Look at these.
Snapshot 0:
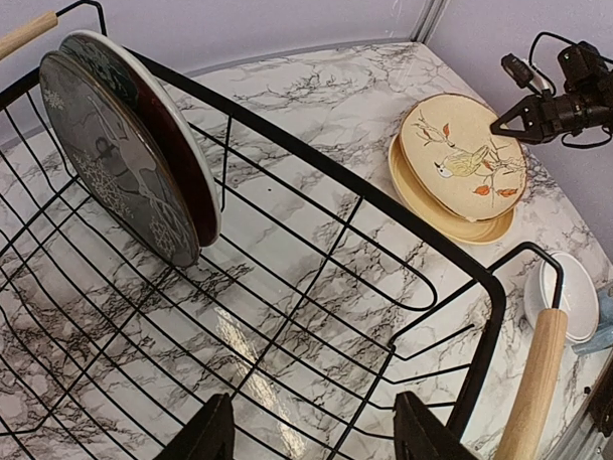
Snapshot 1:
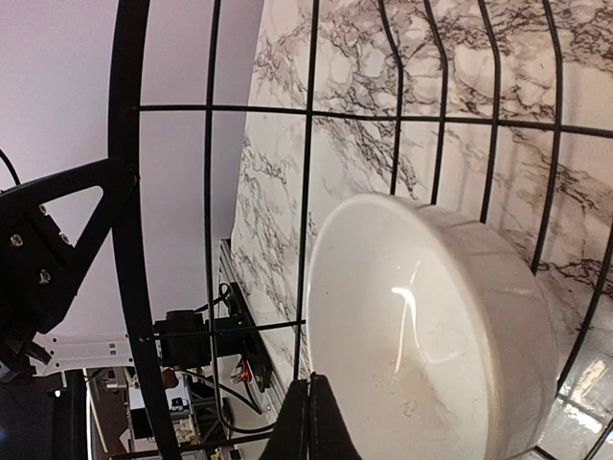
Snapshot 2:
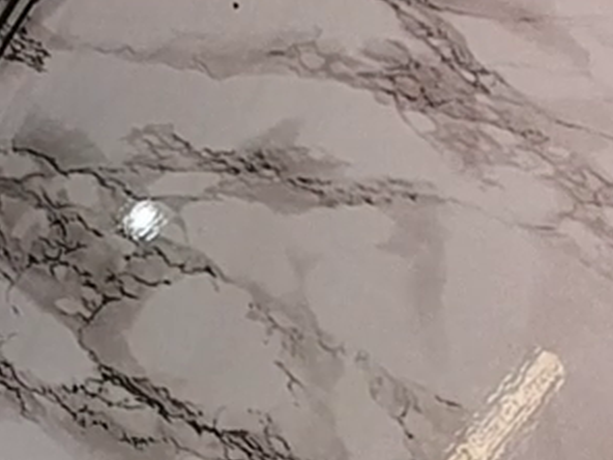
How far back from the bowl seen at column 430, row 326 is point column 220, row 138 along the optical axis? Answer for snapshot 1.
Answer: About 39.9 centimetres.
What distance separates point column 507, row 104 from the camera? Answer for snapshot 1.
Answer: About 12.1 centimetres.
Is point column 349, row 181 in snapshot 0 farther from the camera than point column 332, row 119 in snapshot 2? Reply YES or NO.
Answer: NO.
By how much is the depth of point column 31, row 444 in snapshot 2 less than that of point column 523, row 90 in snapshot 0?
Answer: 30.6 centimetres.
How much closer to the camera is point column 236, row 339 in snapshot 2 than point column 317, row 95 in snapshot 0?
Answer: 24.9 centimetres.
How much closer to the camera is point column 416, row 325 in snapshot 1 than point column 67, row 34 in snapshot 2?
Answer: 17.2 centimetres.
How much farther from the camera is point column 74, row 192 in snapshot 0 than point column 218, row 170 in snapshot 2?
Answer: 6.9 centimetres.
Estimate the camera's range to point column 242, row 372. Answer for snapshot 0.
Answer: About 28.7 centimetres.
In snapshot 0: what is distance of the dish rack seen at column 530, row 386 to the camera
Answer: About 12.4 centimetres.
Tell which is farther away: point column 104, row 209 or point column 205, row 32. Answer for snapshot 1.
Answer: Point column 205, row 32.
